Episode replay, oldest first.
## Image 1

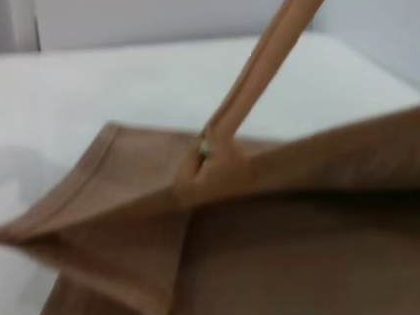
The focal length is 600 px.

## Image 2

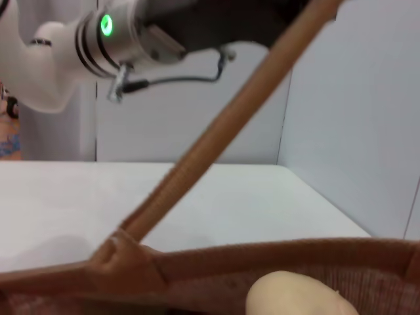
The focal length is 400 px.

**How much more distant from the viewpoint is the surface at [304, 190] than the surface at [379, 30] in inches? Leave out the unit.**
4.7

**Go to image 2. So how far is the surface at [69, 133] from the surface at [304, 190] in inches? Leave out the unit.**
18.4

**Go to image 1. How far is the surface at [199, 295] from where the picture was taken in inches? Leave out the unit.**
12.9

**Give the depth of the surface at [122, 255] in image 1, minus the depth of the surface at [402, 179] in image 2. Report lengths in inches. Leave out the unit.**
-9.7

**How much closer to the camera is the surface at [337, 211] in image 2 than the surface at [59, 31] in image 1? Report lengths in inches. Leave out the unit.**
4.9

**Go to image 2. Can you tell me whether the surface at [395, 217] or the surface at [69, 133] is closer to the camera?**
surface at [395, 217]

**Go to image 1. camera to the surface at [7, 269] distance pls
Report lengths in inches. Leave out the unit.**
14.5

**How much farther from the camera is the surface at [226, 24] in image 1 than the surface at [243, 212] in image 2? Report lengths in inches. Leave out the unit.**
9.8

